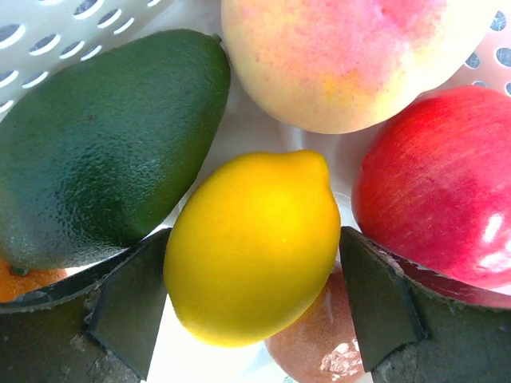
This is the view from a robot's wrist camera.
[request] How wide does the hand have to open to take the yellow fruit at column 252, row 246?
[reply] approximately 0.067 m
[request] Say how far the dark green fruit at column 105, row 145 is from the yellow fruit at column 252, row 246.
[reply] approximately 0.054 m
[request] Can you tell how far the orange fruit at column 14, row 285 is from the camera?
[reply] approximately 0.108 m
